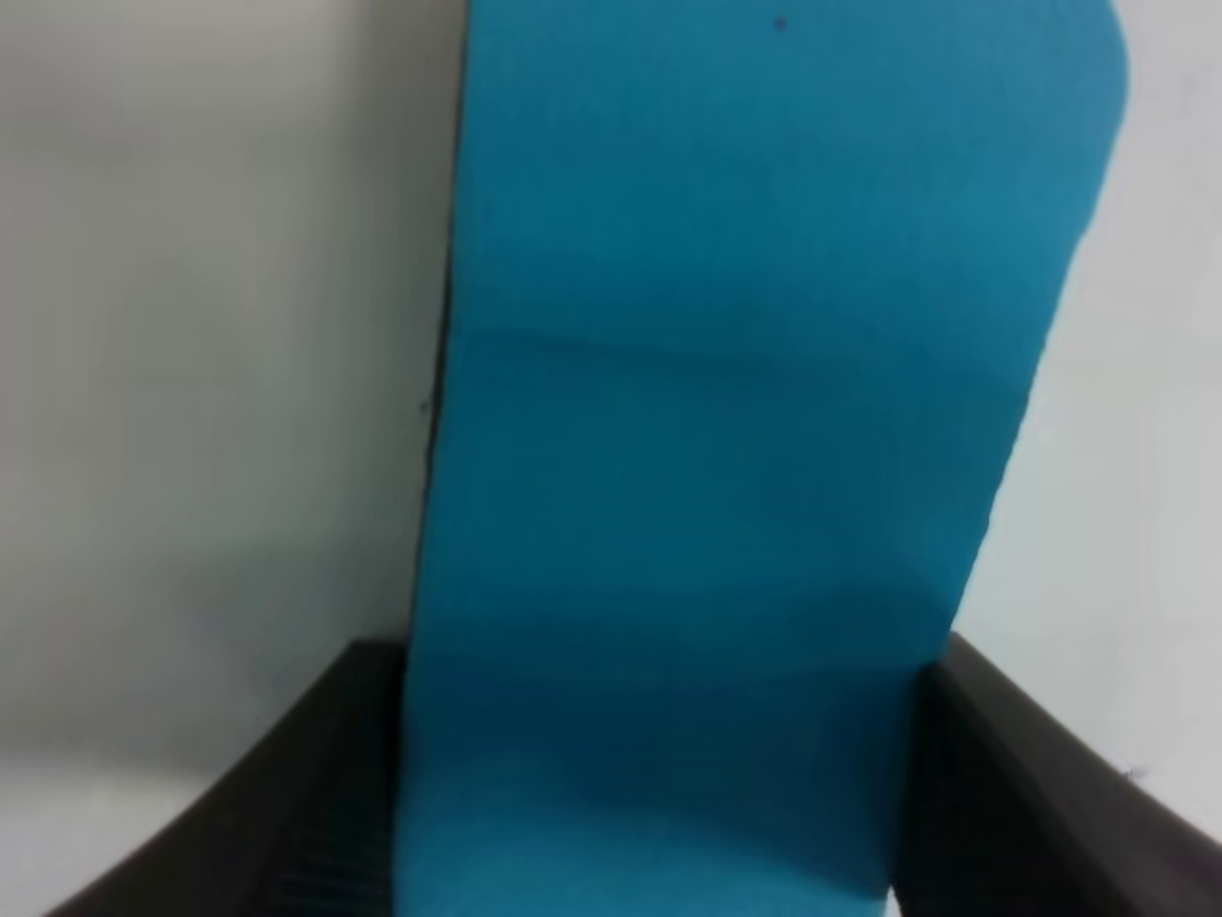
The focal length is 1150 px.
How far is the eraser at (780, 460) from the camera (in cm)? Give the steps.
Physical size ≈ 5.3 cm
Endpoints: (438, 428), (999, 481)
Size in pixels = sqrt((999 - 438)^2 + (481 - 428)^2) = 563 px
Depth = focal length * physical size / size in pixels = 1150 * 5.3 / 563 = 10.8 cm
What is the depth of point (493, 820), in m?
0.115
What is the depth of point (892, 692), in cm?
11.4
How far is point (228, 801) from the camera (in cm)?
9.3
